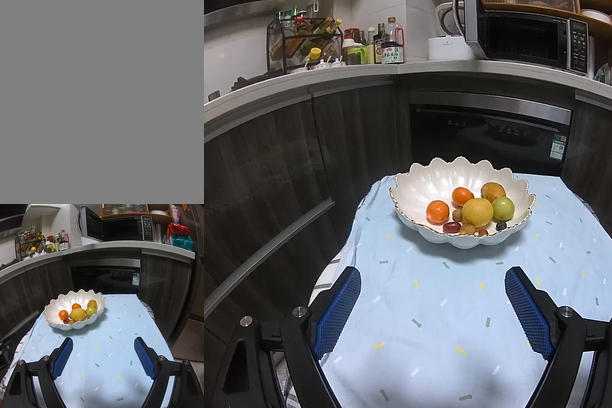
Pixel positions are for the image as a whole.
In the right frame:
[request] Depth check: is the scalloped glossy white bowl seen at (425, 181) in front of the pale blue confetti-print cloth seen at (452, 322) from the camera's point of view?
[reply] no
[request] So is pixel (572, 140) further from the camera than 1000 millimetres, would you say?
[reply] no
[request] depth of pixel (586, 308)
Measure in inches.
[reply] 7.8
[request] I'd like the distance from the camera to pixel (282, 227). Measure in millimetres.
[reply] 506
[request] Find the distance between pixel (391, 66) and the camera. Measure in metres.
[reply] 0.641
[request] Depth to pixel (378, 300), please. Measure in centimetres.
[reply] 27.5
